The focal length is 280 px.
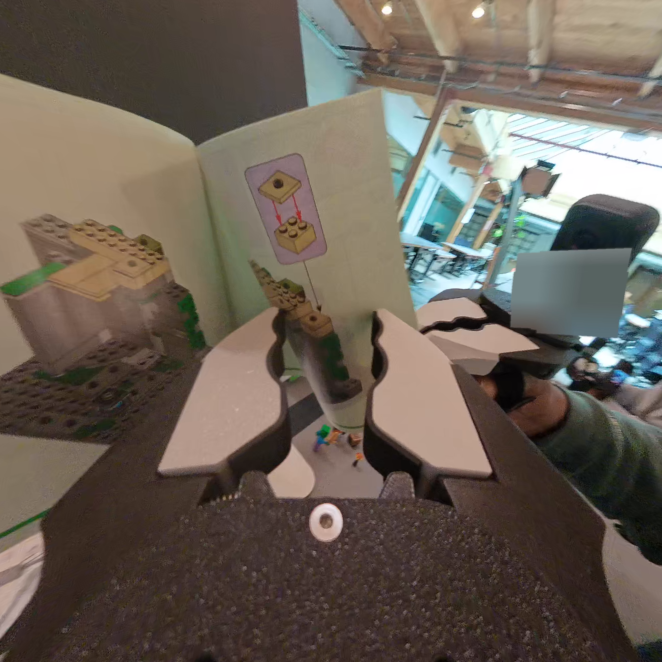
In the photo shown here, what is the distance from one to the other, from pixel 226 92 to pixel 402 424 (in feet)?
0.82

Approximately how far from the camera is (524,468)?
2.45 inches

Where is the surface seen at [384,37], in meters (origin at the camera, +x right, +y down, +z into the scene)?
(0.857, -4.729, 4.468)

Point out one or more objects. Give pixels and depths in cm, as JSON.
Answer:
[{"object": "open Lego instruction booklet", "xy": [107, 186], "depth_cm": 13.3}]

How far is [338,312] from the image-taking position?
0.425ft

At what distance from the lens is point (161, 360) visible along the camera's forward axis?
0.16 metres

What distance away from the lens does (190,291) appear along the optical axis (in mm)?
174

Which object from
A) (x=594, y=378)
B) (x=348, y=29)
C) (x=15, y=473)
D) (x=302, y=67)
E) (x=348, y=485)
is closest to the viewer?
(x=15, y=473)

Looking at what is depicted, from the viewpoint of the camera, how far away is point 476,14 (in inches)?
125.15

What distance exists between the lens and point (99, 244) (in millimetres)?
133

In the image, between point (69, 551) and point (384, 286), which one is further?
point (384, 286)

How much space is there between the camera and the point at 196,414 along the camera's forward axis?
7.3 cm

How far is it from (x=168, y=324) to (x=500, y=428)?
0.555 ft

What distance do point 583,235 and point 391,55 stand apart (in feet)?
21.39

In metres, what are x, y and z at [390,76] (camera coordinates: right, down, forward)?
(1.055, -4.536, 4.954)

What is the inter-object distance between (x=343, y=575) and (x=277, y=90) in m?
0.33

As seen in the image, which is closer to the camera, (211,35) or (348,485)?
(211,35)

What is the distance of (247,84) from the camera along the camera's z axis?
0.22m
